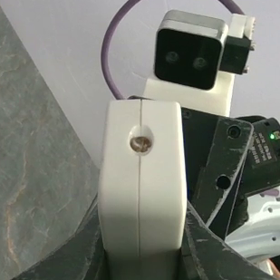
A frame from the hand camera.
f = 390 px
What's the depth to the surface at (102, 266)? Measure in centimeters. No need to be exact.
10

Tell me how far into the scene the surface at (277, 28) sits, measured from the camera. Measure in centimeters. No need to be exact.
70

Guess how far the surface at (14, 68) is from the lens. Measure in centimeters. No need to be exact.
68

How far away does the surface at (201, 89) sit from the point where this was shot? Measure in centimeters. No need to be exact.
26

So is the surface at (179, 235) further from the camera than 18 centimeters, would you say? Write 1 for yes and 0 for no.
0

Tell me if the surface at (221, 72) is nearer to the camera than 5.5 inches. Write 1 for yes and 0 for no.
0

